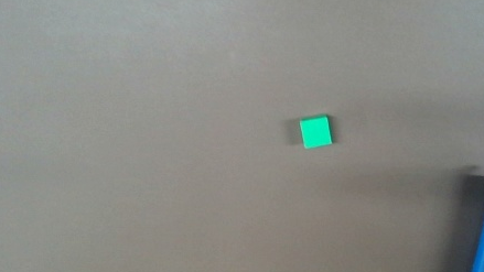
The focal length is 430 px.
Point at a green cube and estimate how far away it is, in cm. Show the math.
Pixel: (313, 127)
Edge pixels: (313, 116), (318, 147)
Size in the image = √((318 - 313)² + (147 - 116)²) = 31 px
Physical size ≈ 4.1 cm
Depth = focal length · physical size / size in the image = 430 · 4.1 / 31 = 56.9 cm
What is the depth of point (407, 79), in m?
0.555
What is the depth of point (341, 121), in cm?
57.3
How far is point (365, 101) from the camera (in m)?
0.564
